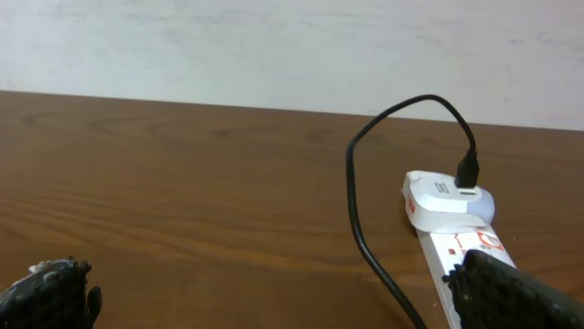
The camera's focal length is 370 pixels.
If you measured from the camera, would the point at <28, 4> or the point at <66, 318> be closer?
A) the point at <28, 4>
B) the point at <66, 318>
B)
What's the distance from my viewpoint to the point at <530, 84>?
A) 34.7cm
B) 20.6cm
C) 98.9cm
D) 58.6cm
D)
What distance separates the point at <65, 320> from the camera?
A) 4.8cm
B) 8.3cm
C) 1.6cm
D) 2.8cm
B)
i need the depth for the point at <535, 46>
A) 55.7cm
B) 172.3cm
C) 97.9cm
A)
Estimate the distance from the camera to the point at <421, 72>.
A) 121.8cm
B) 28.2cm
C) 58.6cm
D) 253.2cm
C)
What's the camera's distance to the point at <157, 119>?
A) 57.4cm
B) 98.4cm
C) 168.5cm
A)
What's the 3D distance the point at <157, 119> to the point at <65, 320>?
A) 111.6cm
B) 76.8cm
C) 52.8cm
C)
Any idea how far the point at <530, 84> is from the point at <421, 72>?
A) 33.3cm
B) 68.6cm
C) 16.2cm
C)
